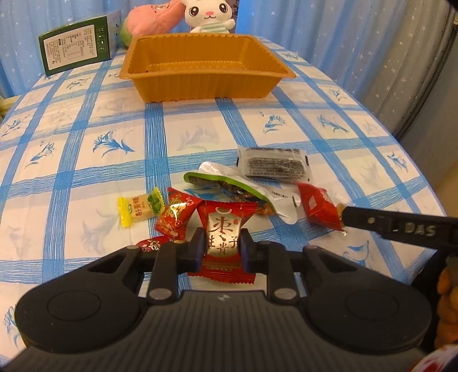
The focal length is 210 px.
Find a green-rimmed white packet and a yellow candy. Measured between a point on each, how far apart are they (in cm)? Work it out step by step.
Green-rimmed white packet: at (229, 186), depth ~ 20.4 cm
Yellow candy: at (140, 210), depth ~ 18.5 cm
Offset in the image plane ~ 8.4 cm
Depth offset = 20.4 - 18.5 = 1.9 cm
Straight-line distance = sqrt(offset in the image plane**2 + depth offset**2) = sqrt(8.4**2 + 1.9**2) = 8.6 cm
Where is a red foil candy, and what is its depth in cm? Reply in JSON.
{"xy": [176, 217], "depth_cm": 16.3}
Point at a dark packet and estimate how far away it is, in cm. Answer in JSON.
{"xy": [273, 166], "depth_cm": 22.6}
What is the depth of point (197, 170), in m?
0.239
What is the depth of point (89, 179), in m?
0.211
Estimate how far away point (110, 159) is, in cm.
23.4
